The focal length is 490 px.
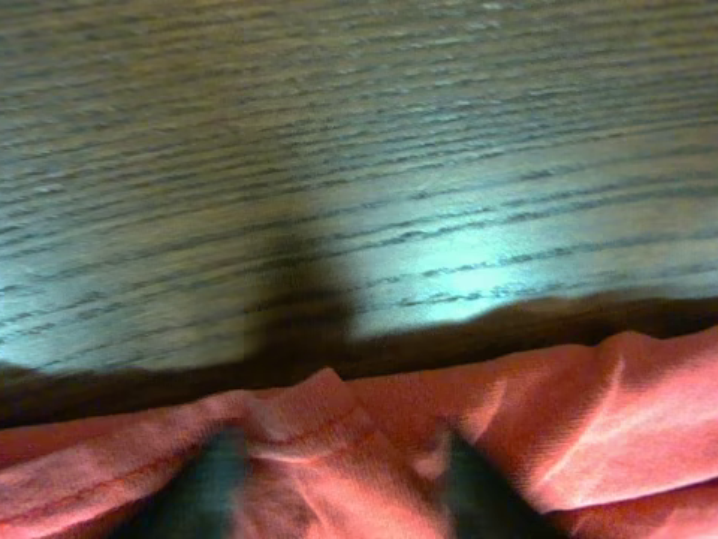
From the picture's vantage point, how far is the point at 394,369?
0.114 metres

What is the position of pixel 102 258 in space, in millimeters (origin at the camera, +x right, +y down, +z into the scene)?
(-45, -2, 83)

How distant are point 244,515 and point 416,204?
73 mm

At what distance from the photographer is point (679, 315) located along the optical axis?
132mm

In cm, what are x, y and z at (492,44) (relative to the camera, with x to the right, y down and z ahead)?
(2.2, -3.8, 8.2)

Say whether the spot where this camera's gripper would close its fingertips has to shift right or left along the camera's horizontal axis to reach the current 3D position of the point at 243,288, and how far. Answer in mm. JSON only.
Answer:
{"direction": "left", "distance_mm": 18}

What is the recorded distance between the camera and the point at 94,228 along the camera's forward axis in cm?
8.0

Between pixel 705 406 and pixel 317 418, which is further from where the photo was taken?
pixel 705 406

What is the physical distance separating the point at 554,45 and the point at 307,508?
0.103 metres

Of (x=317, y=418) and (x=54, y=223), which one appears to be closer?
(x=54, y=223)

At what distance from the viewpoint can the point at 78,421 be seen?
0.095m

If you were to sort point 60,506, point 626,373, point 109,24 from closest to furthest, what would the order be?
point 109,24, point 60,506, point 626,373

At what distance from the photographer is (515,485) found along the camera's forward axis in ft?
0.221

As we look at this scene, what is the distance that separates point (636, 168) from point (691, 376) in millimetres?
52

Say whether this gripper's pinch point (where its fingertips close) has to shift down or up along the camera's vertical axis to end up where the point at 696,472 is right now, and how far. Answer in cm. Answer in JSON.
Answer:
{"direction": "down", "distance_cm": 2.2}

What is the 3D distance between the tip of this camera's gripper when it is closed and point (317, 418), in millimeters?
6

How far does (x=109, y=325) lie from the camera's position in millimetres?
89

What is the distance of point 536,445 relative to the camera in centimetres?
10.9

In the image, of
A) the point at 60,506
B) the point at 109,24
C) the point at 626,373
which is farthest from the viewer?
the point at 626,373

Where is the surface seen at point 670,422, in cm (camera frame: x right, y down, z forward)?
(7.8, 3.9, 12.4)

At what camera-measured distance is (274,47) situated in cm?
7.3

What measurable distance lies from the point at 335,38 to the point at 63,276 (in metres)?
0.061

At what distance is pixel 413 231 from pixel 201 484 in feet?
0.190

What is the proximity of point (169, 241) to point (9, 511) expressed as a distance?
0.196 ft

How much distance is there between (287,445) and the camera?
9.7 centimetres

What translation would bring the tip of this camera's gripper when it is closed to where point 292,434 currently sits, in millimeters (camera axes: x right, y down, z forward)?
(-9, -1, 2)

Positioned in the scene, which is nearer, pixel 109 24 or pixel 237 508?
pixel 109 24
